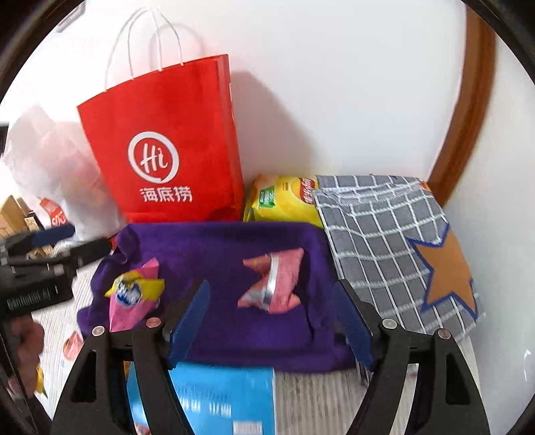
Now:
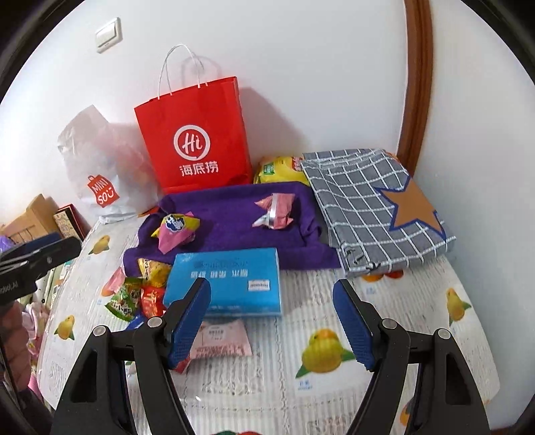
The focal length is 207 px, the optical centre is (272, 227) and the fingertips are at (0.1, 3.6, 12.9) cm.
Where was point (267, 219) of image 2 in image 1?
[262, 295]
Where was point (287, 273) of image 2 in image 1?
[285, 378]
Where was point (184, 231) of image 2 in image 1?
[141, 305]
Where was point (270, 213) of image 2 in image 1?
[267, 287]
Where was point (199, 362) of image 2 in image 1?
out of view
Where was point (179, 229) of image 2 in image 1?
[134, 304]
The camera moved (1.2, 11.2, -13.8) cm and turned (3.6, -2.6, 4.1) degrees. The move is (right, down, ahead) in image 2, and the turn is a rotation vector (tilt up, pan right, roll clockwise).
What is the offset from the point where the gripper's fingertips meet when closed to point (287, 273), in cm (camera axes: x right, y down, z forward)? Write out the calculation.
In image 1: (285, 378)
Lens distortion: too large to triangulate
Depth by eye ≈ 32.0 cm
Right of the camera ≈ 2.5 cm
Down from the camera ≈ 7.2 cm
Offset = (right, down, depth) − fingertips = (2.5, 7.2, 32.0) − (0.1, 3.6, 12.9) = (2.4, 3.6, 19.1) cm
Between the fingers? no
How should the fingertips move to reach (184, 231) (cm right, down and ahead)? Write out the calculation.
In image 1: (141, 305)
Lens distortion: too large to triangulate
Depth by eye ≈ 34.3 cm
Right of the camera ≈ -15.6 cm
Down from the camera ≈ 0.7 cm
Offset = (right, down, depth) − fingertips = (-15.6, 0.7, 34.3) − (0.1, 3.6, 12.9) = (-15.7, -2.9, 21.4) cm
Between the fingers? no
